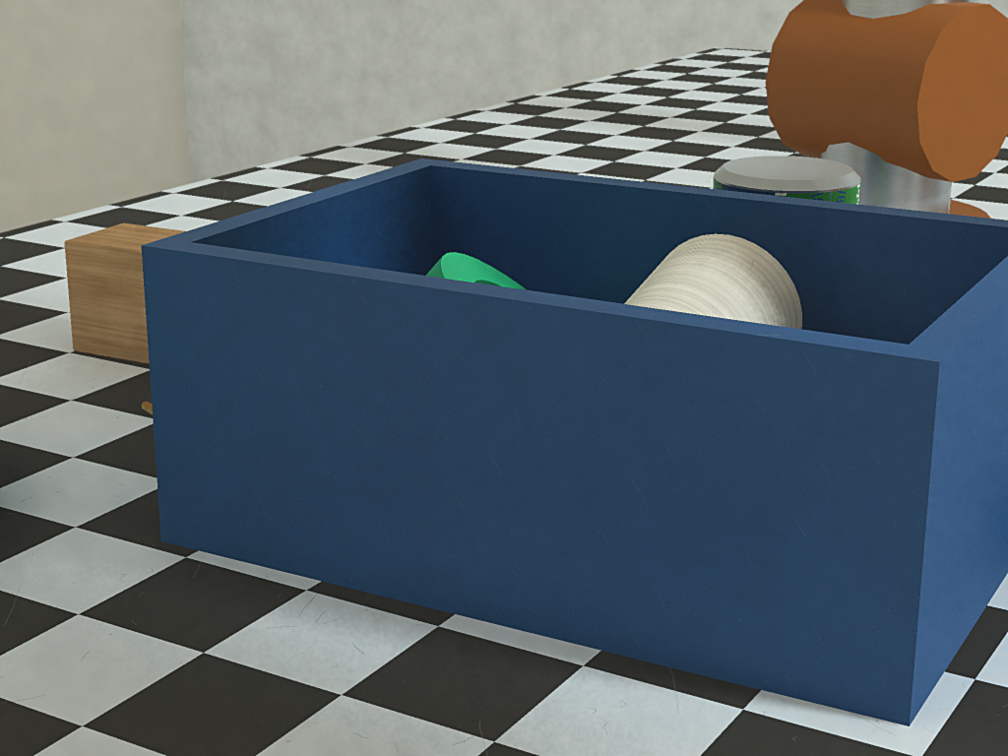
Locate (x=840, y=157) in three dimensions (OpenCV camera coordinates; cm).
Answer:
(20.8, -13.6, 104.9)

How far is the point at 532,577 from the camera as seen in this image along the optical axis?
1.925 feet

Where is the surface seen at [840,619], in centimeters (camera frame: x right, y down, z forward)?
(10.6, 7.6, 53.3)

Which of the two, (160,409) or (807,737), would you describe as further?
(160,409)

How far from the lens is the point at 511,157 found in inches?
56.98

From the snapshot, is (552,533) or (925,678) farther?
(552,533)

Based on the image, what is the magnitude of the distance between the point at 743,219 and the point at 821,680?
237mm

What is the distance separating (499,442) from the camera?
578mm

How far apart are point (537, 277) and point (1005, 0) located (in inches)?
103.59

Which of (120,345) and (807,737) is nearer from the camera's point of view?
(807,737)

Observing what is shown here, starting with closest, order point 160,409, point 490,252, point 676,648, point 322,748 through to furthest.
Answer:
point 322,748 < point 676,648 < point 160,409 < point 490,252

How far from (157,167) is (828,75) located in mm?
3339

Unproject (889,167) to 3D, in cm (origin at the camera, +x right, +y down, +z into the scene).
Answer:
(23.5, -12.8, 103.3)

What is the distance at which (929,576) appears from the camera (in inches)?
20.69

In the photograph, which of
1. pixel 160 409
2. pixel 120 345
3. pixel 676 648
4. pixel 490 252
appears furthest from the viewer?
pixel 120 345

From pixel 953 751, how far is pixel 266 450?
267 mm

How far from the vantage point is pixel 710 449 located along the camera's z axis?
1.770ft

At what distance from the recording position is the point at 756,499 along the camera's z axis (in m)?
0.536

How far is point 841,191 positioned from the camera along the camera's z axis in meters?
0.744

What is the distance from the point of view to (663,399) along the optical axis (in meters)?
0.543

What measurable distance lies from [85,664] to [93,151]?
3.562m

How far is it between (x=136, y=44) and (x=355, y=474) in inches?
142.85

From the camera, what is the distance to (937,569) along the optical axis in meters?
0.534
